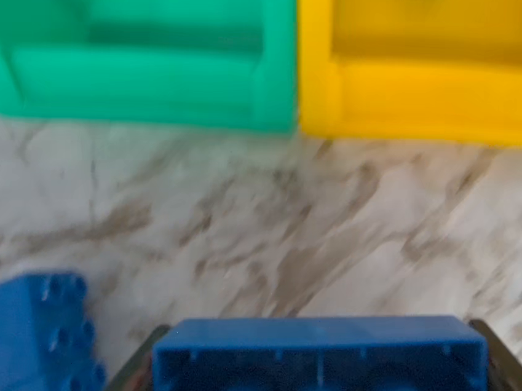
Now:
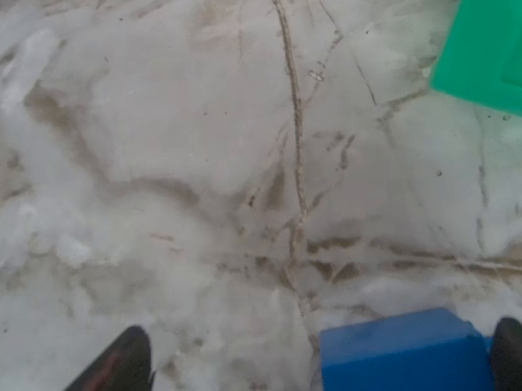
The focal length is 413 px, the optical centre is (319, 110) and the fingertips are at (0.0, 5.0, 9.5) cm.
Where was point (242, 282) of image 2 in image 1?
out of view
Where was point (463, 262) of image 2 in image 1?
[80, 234]
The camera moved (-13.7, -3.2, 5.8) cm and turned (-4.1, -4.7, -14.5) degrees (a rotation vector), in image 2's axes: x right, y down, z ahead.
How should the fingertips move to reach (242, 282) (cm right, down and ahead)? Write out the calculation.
Same point in image 1: out of view, so can't triangulate
Depth ≈ 12.5 cm
Right of the camera ≈ -2.3 cm
Down from the camera ≈ 4.9 cm
Offset = (right, down, depth) - fingertips = (-2.3, 4.9, 12.5) - (0.0, 5.0, 9.5) = (-2.3, -0.1, 3.0) cm
Between the fingers? no
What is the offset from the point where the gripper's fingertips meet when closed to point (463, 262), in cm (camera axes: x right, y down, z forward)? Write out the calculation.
Same point in image 1: (80, 234)
Lens distortion: small
Corrected for the turn = (80, 234) rotated by (4.1, 4.7, 14.5) degrees = (108, 142)
Parallax in x = 108 - 463 = -355 px
Pixels from centre = 108 - 319 = -211 px
Depth = (focal length · move right - pixels from centre · move ahead) / parallax = (413 · (-13.7) - (-211) · 5.8) / (-355) = (-5658.1 - (-1223.8)) / (-355) = -4434.3 / (-355) = 12.5 cm
Right of the camera ≈ 4.4 cm
Down from the camera ≈ 4.3 cm
Offset = (right, down, depth) - fingertips = (4.4, 4.3, 12.5) - (0.0, 5.0, 9.5) = (4.4, -0.7, 3.0) cm
Between the fingers? no
